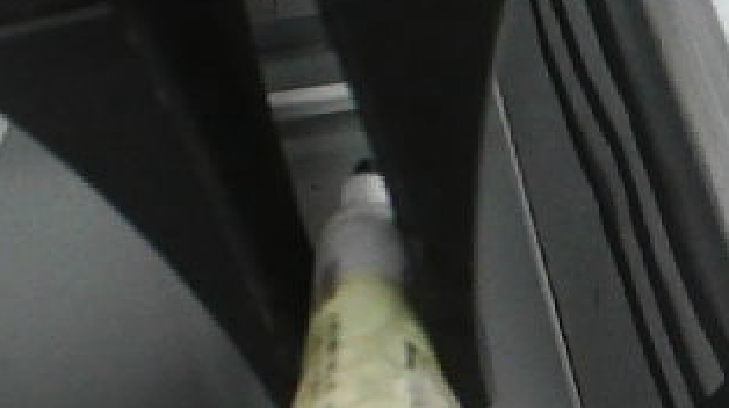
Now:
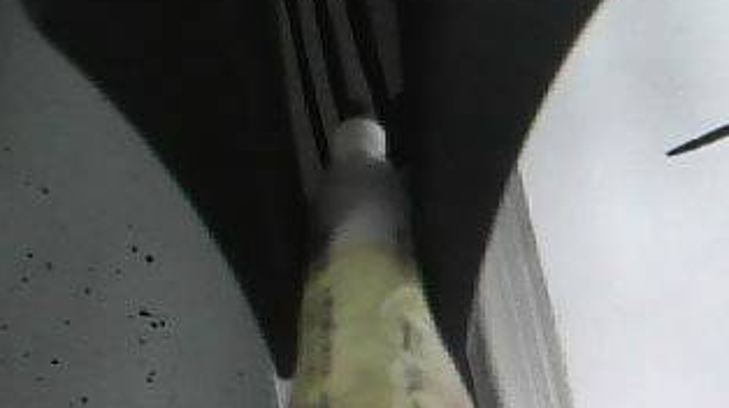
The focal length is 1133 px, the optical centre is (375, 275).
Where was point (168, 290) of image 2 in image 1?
out of view
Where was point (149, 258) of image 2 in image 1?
out of view
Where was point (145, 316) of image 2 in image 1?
out of view
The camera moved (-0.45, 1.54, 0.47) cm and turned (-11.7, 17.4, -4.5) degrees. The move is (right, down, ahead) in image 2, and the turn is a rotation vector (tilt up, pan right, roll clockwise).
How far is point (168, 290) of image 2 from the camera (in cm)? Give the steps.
Match in image 1: out of view, so can't triangulate
Depth by eye ~ 112.2 cm
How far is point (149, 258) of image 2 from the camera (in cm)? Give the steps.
Match in image 1: out of view, so can't triangulate
Depth by eye ~ 112.7 cm
